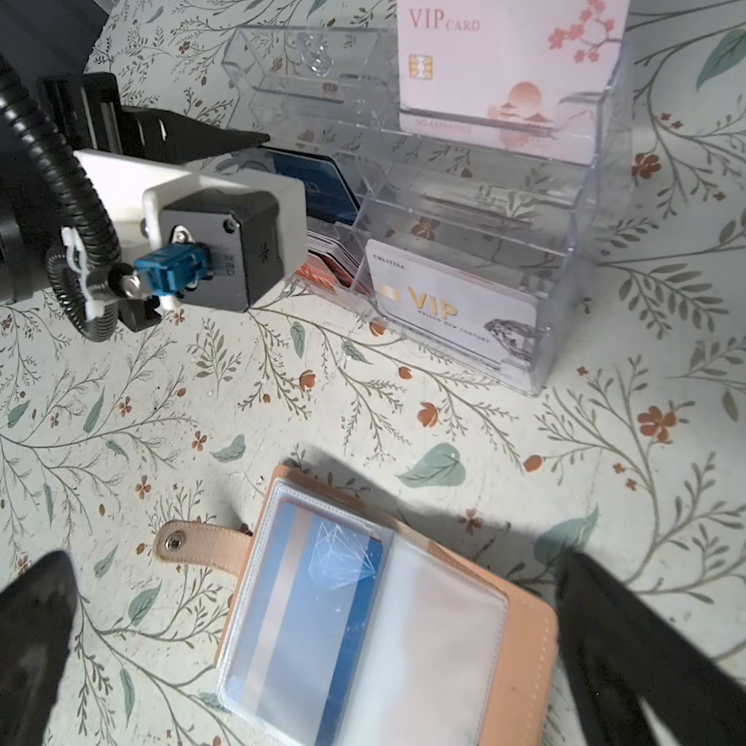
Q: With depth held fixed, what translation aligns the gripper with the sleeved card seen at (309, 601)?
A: Left 0.2 cm, down 13.3 cm.
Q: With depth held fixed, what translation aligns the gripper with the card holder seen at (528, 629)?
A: Right 7.9 cm, down 9.4 cm.
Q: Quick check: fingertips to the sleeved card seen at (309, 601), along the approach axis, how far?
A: Roughly 8.4 cm.
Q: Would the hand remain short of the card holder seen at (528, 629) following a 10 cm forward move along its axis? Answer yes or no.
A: No.
